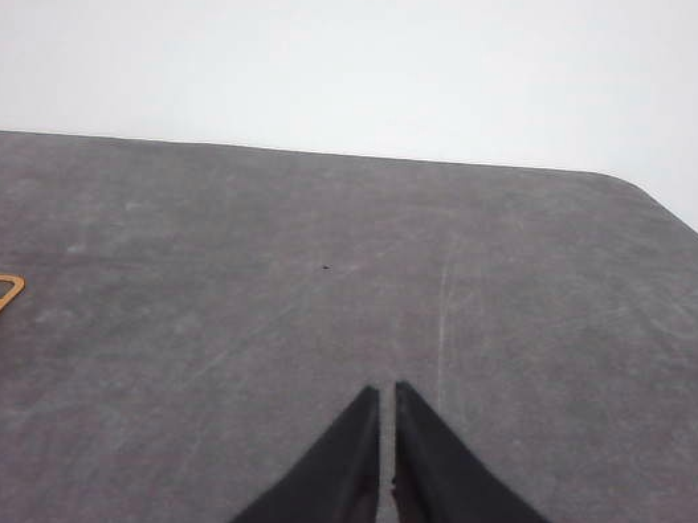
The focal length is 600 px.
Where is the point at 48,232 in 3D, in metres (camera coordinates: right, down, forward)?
(-0.233, -0.023, 0.484)

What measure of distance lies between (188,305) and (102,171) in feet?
0.89

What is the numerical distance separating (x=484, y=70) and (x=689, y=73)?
23.0 centimetres

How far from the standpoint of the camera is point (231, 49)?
26.01 inches

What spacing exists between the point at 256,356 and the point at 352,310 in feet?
0.27

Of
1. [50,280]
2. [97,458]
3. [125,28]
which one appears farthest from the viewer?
[125,28]

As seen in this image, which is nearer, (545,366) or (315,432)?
(315,432)

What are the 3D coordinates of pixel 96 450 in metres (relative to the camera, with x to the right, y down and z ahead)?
(-0.118, 0.089, 0.289)

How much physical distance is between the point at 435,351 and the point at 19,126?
0.58 metres

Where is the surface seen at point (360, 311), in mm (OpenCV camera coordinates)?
(8, 35, 412)

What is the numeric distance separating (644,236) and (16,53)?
681 millimetres

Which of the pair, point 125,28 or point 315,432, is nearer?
point 315,432

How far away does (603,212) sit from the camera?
61.6 centimetres

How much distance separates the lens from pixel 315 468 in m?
0.09

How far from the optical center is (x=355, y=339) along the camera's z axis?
15.05 inches

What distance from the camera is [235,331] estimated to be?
0.38m

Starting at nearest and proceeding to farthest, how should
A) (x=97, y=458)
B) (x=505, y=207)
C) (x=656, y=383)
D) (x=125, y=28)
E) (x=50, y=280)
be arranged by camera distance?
(x=97, y=458) → (x=656, y=383) → (x=50, y=280) → (x=505, y=207) → (x=125, y=28)

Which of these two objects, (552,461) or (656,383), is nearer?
(552,461)

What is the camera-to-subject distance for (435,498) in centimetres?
8.1

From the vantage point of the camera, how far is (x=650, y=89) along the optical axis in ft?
2.17

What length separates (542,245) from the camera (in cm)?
53.1

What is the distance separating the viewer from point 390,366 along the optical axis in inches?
14.19

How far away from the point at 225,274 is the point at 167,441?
166mm
